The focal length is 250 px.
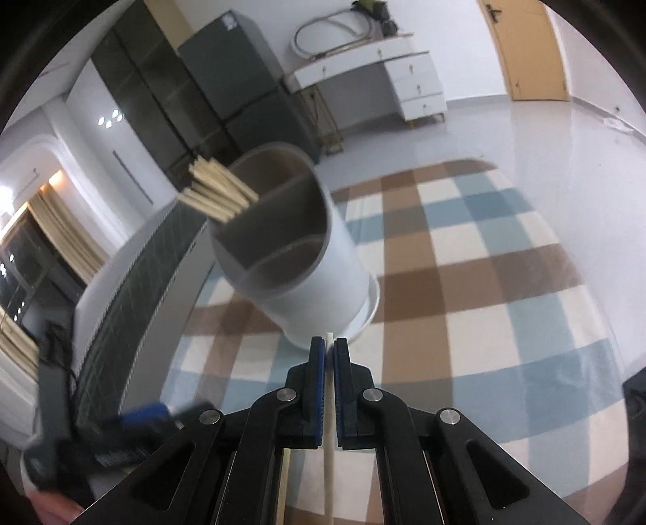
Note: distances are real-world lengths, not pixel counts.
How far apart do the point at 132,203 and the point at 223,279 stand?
8.575 ft

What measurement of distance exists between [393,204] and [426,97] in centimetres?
157.0

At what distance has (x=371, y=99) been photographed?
5.608ft

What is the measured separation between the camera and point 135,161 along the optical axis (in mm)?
1643

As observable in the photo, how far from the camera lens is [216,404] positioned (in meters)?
0.260

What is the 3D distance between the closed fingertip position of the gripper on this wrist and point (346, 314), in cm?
9.4

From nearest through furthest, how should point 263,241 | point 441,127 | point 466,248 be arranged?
point 263,241 → point 466,248 → point 441,127

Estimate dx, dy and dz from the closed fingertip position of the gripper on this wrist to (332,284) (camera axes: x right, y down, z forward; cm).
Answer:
(0.2, -3.3, 6.5)

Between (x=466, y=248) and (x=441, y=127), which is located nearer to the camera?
(x=466, y=248)

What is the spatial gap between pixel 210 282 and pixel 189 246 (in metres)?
0.650

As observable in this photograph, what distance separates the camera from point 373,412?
2.82 inches

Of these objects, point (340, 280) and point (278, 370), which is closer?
point (340, 280)

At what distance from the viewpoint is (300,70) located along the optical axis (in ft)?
3.881

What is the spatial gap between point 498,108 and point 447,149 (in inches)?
40.94

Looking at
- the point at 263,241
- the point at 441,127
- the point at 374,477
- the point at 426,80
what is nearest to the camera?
the point at 374,477

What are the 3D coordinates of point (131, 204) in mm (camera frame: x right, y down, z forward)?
(-2170, -835, 1990)

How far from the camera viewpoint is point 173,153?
1.632m

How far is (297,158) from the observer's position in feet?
0.633

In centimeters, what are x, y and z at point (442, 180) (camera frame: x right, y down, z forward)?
(19.0, -16.8, 36.4)

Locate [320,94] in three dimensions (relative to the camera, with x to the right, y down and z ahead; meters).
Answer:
(-0.072, -1.512, 1.616)

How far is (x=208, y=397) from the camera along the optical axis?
274 mm

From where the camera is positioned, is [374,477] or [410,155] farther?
[410,155]

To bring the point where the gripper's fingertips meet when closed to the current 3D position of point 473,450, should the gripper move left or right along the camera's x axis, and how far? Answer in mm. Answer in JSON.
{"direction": "right", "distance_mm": 41}

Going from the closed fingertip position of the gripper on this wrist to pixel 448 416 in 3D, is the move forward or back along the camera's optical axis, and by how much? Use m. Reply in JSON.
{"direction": "back", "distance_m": 0.066}

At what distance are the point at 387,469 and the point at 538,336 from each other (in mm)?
206

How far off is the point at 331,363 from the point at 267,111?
5.845 feet

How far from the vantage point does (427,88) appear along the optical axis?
122.8 centimetres
